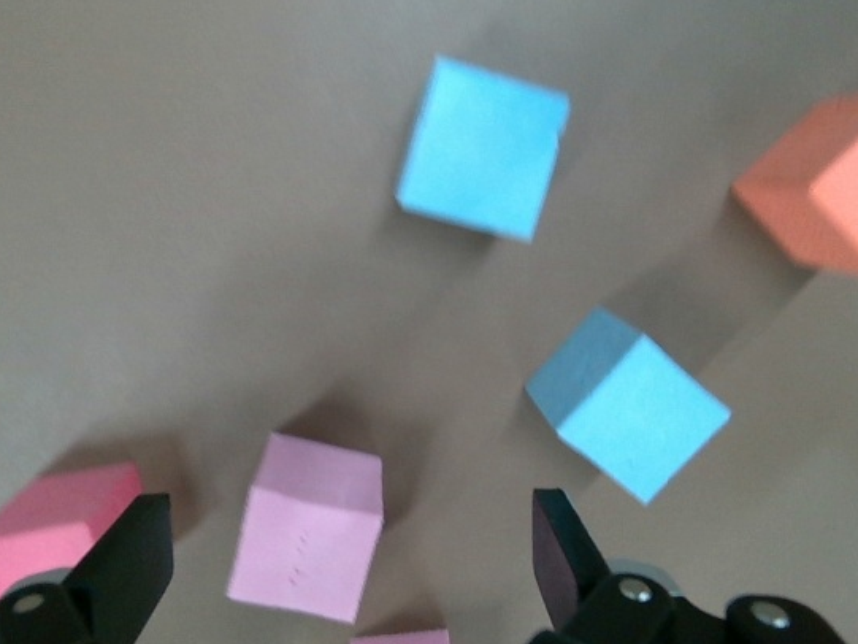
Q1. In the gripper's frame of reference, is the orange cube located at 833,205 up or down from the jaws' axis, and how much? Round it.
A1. Move 0.08 metres up.

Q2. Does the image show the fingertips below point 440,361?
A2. Yes.

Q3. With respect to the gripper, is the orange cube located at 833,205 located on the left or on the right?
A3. Confirmed: right.

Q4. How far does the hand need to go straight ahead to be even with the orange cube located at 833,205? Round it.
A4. 0.11 metres ahead.

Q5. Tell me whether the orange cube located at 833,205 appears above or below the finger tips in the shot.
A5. The orange cube located at 833,205 appears above the finger tips in the shot.

